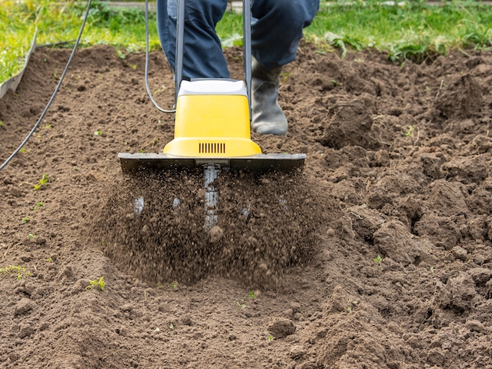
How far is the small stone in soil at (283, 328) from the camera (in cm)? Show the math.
Edges: (267, 328), (295, 328)
Physical span ≈ 11.6 cm
Span in the image = 295 − 267 = 28 px
Focal length ≈ 650 px
Depth = focal length × physical span ÷ span in the image = 650 × 11.6 ÷ 28 = 269.3 cm
